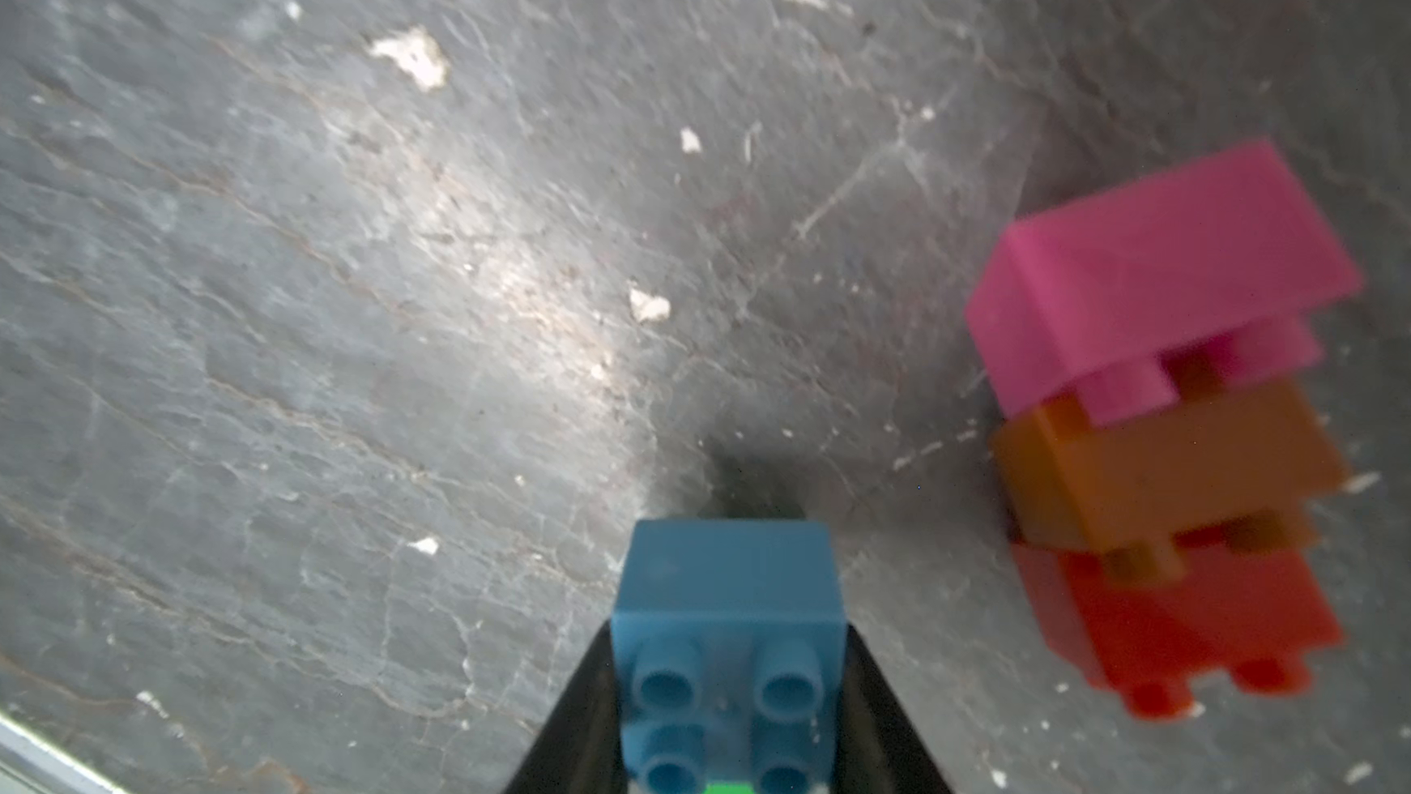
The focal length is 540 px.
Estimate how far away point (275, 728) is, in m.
0.137
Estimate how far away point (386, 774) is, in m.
0.143
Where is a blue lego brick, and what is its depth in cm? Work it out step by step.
Location: (731, 619)
Endpoints: (615, 661), (843, 661)
Span in pixels = 843 − 615 = 228 px
Physical span ≈ 3.1 cm
Distance from the camera = focal length × physical span ÷ span in pixels = 540 × 3.1 ÷ 228 = 7.3 cm
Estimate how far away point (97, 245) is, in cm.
9.7
